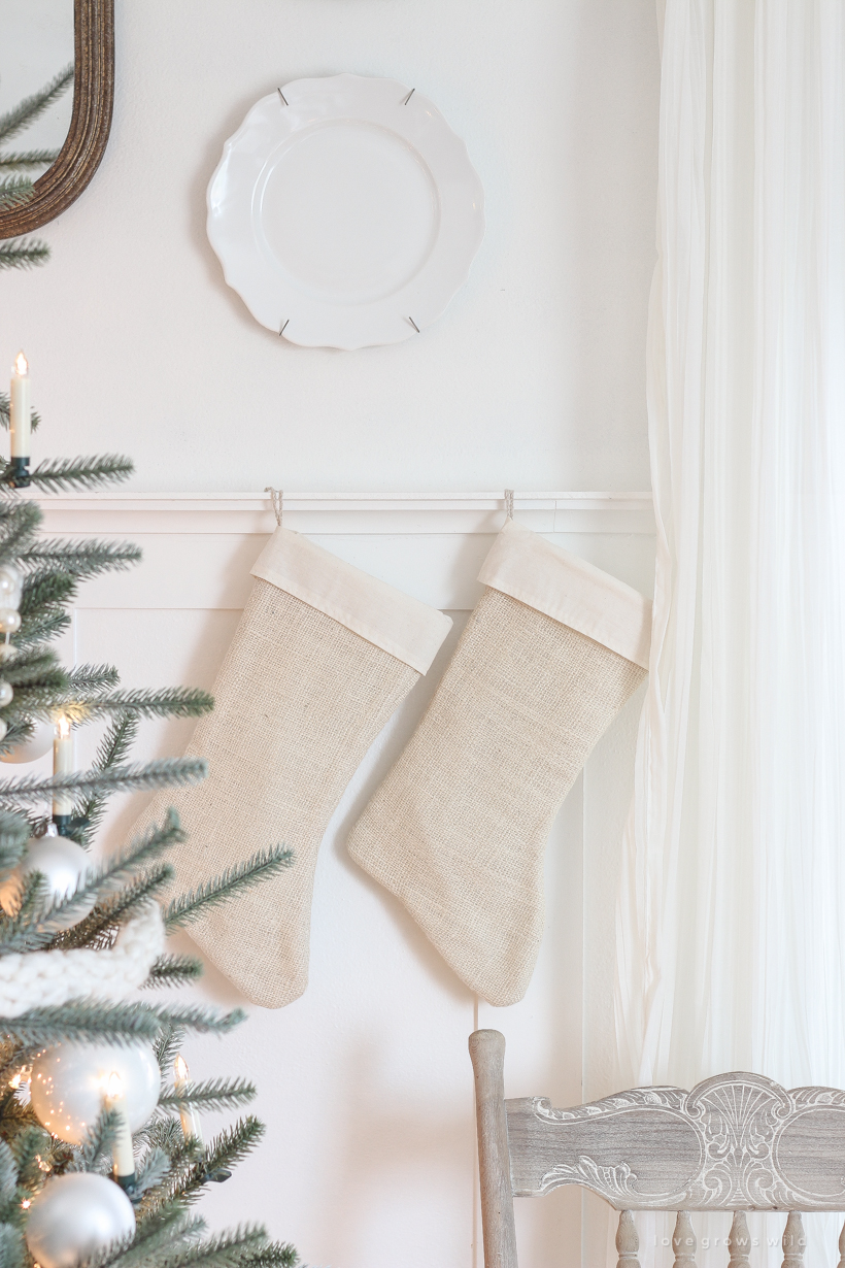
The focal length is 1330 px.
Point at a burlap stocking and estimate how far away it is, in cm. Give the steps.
Location: (504, 756)
Opposite edges: (440, 949), (569, 555)
Apparent span = sqrt((569 - 440)^2 + (949 - 555)^2) = 415 px
Real span: about 47.8 cm
Depth = focal length * real span / apparent span = 1330 * 47.8 / 415 = 153.2 cm
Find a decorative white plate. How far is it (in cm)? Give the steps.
Location: (345, 212)
Opposite edges: (294, 82), (398, 341)
Apparent span = sqrt((398 - 294)^2 + (341 - 82)^2) = 279 px
Real span: about 32.7 cm
Depth = focal length * real span / apparent span = 1330 * 32.7 / 279 = 155.9 cm
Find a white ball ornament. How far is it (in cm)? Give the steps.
Location: (89, 1085)
Opposite edges: (31, 1097), (160, 1073)
Apparent span = sqrt((160 - 31)^2 + (1097 - 1073)^2) = 131 px
Real span: about 8.9 cm
Depth = focal length * real span / apparent span = 1330 * 8.9 / 131 = 90.4 cm
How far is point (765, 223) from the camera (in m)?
1.469
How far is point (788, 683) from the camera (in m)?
1.481
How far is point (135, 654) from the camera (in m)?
1.626
